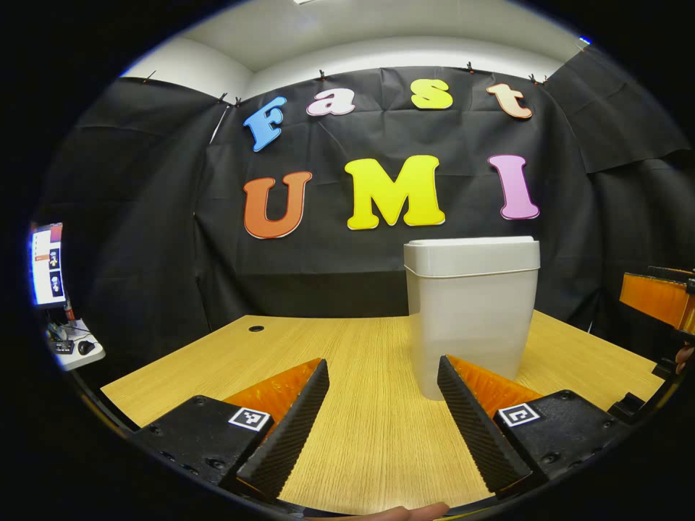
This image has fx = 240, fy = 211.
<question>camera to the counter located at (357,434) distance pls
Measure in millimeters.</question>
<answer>Estimated at 226 millimeters.</answer>
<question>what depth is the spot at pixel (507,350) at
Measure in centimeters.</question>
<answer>It's 25.3 centimeters away.</answer>
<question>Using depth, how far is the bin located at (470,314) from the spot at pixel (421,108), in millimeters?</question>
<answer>Straight line: 906 millimeters.</answer>
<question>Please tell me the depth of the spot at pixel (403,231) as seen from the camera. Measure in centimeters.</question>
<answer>It's roughly 73.5 centimeters from the lens.</answer>
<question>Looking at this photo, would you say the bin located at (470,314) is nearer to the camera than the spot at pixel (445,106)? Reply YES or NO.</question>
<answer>YES</answer>
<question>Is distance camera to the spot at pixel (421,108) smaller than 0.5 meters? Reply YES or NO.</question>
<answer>NO</answer>
